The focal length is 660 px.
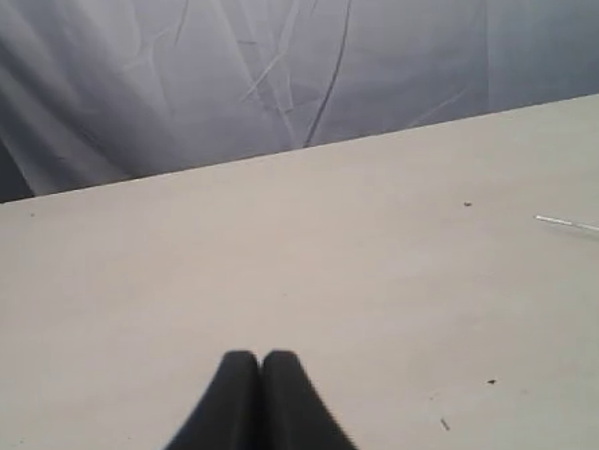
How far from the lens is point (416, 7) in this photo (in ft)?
2.582

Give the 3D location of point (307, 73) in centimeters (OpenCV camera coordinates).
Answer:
(1.0, -18.7, 82.1)

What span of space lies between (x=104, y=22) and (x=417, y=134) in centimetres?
38.7

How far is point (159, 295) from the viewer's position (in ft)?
1.617

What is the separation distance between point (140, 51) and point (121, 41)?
25 millimetres

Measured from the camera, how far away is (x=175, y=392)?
39.7cm

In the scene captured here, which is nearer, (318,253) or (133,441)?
(133,441)

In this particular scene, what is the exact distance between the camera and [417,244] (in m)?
0.512

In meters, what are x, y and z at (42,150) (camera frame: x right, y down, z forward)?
(-0.365, -0.106, 0.920)

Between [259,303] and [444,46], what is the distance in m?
0.484

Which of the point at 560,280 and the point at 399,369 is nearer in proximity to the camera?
the point at 399,369

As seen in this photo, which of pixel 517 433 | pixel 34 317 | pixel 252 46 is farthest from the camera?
pixel 252 46

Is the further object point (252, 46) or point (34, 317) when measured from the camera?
point (252, 46)

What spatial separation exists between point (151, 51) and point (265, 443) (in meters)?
0.759

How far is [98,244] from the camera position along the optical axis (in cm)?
57.9

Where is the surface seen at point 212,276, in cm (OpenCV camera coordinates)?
(-6.7, 4.0, 50.7)

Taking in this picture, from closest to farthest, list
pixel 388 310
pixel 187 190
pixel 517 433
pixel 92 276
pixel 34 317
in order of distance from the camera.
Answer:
pixel 517 433 → pixel 388 310 → pixel 34 317 → pixel 92 276 → pixel 187 190

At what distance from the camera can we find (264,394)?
0.322 feet

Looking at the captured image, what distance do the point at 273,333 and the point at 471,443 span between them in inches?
5.72

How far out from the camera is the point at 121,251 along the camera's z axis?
561 mm

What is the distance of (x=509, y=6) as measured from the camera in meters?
0.795

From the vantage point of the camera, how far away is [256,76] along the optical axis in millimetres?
817

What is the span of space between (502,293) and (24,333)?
33.4 centimetres
